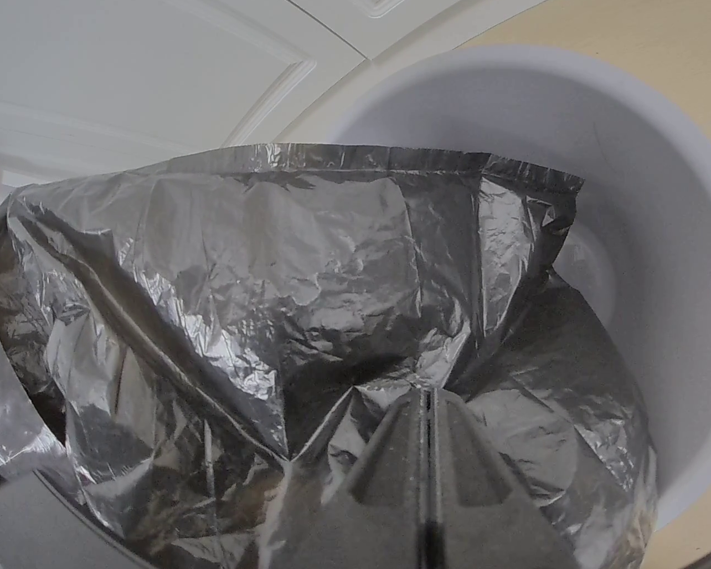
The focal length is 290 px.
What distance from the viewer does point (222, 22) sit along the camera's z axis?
0.818ft

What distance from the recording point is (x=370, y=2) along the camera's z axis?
0.245 m

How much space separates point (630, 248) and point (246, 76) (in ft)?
1.569

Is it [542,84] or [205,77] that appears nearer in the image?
[542,84]

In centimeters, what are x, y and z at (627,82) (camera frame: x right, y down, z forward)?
(8.1, -6.1, 4.8)

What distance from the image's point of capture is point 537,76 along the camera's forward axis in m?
0.073

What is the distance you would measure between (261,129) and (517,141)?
476 millimetres

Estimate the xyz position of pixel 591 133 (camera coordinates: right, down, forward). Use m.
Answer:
(0.091, -0.059, 0.078)

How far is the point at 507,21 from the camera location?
260 millimetres

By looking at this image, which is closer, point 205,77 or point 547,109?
point 547,109

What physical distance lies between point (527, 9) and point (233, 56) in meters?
0.412

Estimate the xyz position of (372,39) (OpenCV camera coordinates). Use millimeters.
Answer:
(6, -323, 302)

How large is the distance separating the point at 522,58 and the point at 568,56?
18mm

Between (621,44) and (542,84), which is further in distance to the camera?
(621,44)

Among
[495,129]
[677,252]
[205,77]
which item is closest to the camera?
[677,252]

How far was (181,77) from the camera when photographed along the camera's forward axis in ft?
1.039

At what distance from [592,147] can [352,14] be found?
0.342 metres

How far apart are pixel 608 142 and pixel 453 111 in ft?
0.247

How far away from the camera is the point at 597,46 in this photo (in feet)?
0.613

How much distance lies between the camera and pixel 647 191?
0.071 m

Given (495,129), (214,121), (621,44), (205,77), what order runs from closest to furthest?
(495,129) < (621,44) < (205,77) < (214,121)

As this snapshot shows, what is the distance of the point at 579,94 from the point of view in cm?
6.6

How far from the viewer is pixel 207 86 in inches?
13.54
